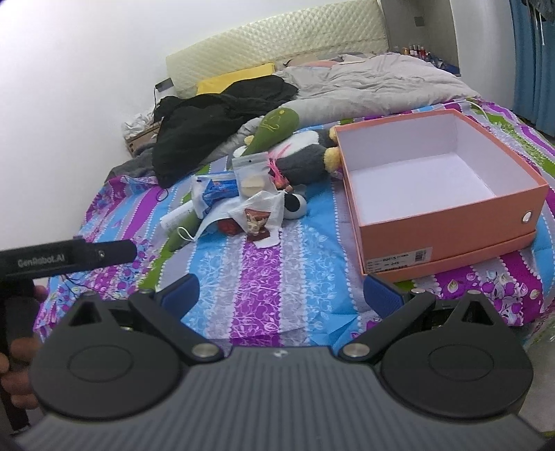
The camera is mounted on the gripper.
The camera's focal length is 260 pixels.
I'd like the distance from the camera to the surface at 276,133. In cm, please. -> Maybe 58 centimetres.
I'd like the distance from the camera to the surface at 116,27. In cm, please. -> Maybe 142 centimetres.
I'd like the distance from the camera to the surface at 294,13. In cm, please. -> Maybe 156 centimetres.
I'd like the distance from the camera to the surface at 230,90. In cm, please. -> Maybe 106 centimetres.
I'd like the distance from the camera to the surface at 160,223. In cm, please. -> Maybe 58 centimetres.
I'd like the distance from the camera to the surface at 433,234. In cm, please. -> Maybe 28 centimetres.
